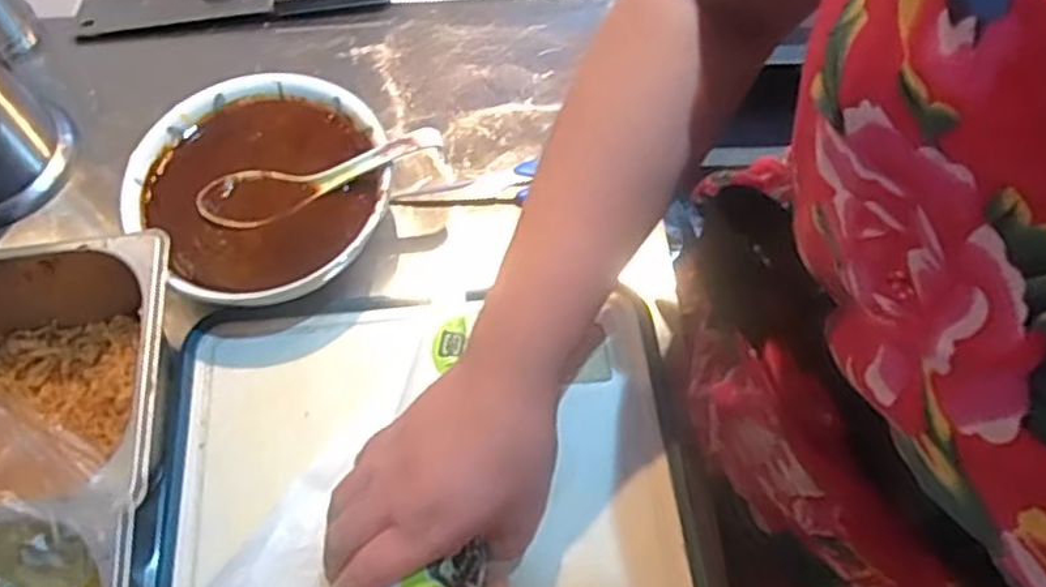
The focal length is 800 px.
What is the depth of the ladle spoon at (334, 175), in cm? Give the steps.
Edges: (195, 205), (443, 146)
Real span across the line of sight ≈ 17.1 cm
Apparent span = √((443 − 195)² + (205 − 146)²) = 255 px
Depth = focal length × real span / apparent span = 800 × 17.1 / 255 = 53.6 cm
